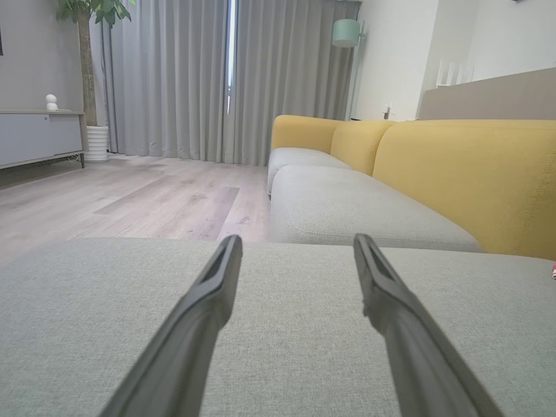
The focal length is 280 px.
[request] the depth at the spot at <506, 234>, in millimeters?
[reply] I'd estimate 698 mm.
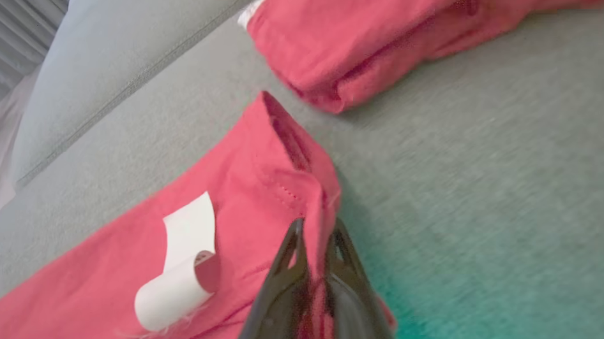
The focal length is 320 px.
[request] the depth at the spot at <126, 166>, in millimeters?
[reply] I'd estimate 228 mm.
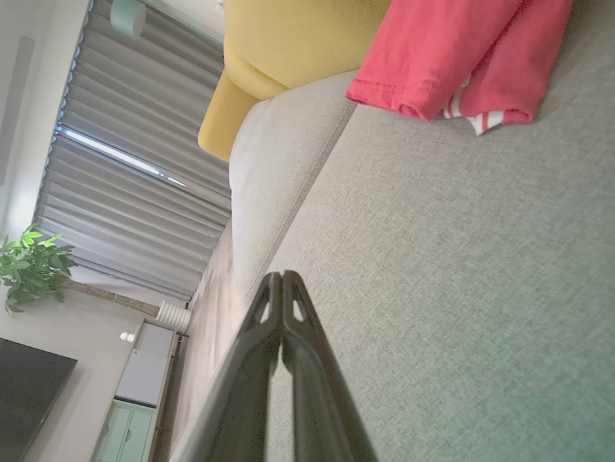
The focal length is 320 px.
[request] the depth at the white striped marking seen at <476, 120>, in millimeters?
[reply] I'd estimate 195 mm.
